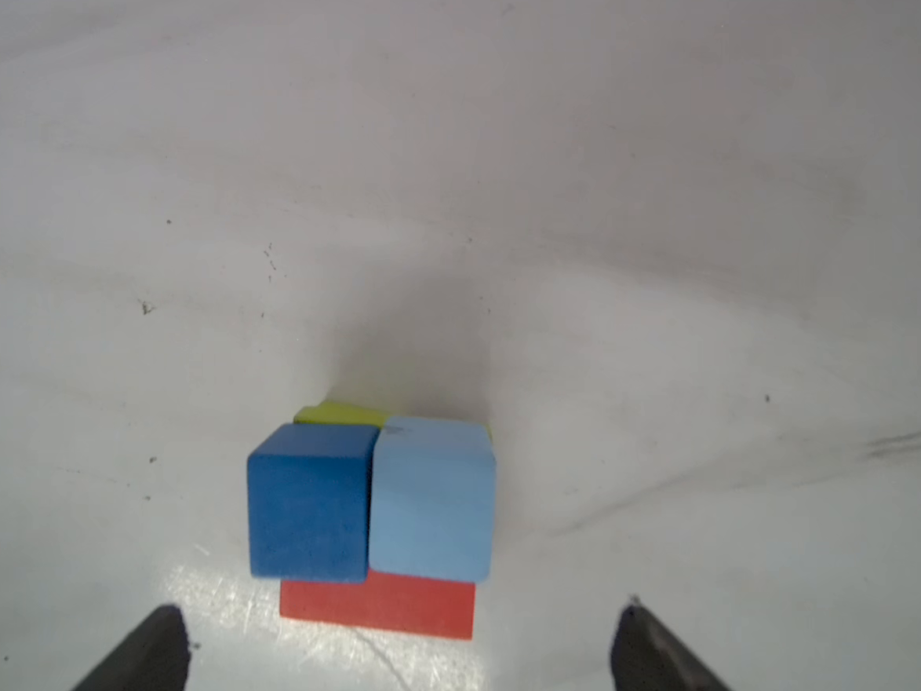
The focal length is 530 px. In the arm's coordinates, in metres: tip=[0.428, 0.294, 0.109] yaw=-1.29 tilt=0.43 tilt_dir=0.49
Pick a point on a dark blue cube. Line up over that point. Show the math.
Dark blue cube: pixel (310, 499)
Going straight down, the gripper lands at: (404, 550)
Error right in the picture ≈ -0.023 m
Error up in the picture ≈ 0.012 m
Picture right, in the arm's axes = (cos(yaw), sin(yaw)) = (cos(-1.29), sin(-1.29)) = (0.277, -0.961)
Picture up, in the arm's axes = (-sin(yaw), cos(yaw)) = (0.961, 0.277)
Move = error right × picture right + error up × picture up = -0.023 × (0.277, -0.961) + 0.012 × (0.961, 0.277) = (0.005, 0.025) m
Goal = tip + move = (0.428, 0.294) + (0.005, 0.025) = (0.433, 0.319) m
Distance to move = √(0.005² + 0.025²) = 0.025 m
Lined up already (within 0.02 m)? 0.025 ≥ 0.02, so no
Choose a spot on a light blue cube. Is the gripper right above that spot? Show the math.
Light blue cube: pixel (431, 499)
Going straight down, the gripper lands at: (404, 550)
Error right in the picture ≈ 0.006 m
Error up in the picture ≈ 0.012 m
Picture right, in the arm's axes = (cos(yaw), sin(yaw)) = (cos(-1.29), sin(-1.29)) = (0.277, -0.961)
Picture up, in the arm's axes = (-sin(yaw), cos(yaw)) = (0.961, 0.277)
Move = error right × picture right + error up × picture up = 0.006 × (0.277, -0.961) + 0.012 × (0.961, 0.277) = (0.013, -0.002) m
Goal = tip + move = (0.428, 0.294) + (0.013, -0.002) = (0.441, 0.292) m
Distance to move = √(0.013² + (-0.002)²) = 0.013 m
Lined up (within 0.02 m)? 0.013 < 0.02, so yes
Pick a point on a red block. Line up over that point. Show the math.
Red block: pixel (378, 605)
Going straight down, the gripper lands at: (404, 550)
Error right in the picture ≈ -0.010 m
Error up in the picture ≈ -0.030 m
Picture right, in the arm's axes = (cos(yaw), sin(yaw)) = (cos(-1.29), sin(-1.29)) = (0.277, -0.961)
Picture up, in the arm's axes = (-sin(yaw), cos(yaw)) = (0.961, 0.277)
Move = error right × picture right + error up × picture up = -0.010 × (0.277, -0.961) + (-0.030) × (0.961, 0.277) = (-0.032, 0.001) m
Goal = tip + move = (0.428, 0.294) + (-0.032, 0.001) = (0.396, 0.295) m
Distance to move = √((-0.032)² + 0.001²) = 0.032 m
Lined up already (within 0.02 m)? 0.032 ≥ 0.02, so no
